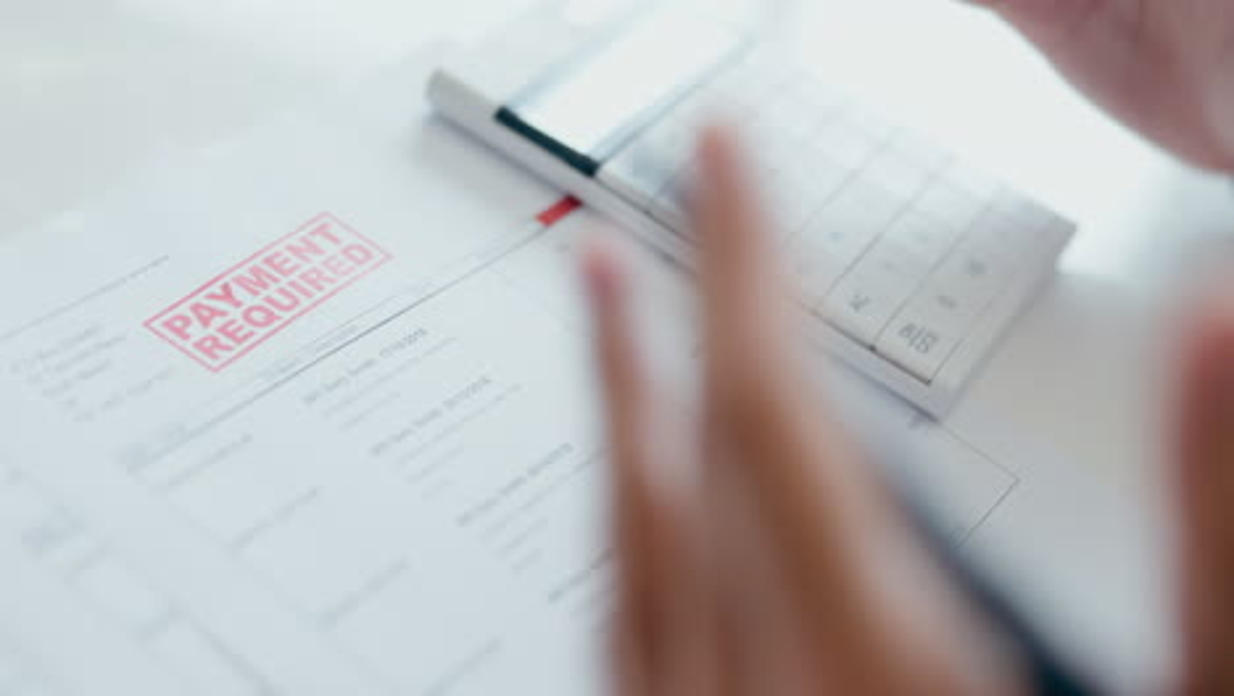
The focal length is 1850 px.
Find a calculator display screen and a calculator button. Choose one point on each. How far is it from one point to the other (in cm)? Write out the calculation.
Calculator display screen: at (623, 83), depth ≈ 38.7 cm
Calculator button: at (921, 341), depth ≈ 35.8 cm
Gap across the image ≈ 7.9 cm
Depth gap = 38.7 - 35.8 = 2.9 cm
Total distance = √(gap across the image² + depth gap²) = √(7.9² + 2.9²) = 8.4 cm
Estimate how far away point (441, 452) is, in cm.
32.8
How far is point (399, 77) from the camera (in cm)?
39.7
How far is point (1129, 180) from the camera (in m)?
0.41
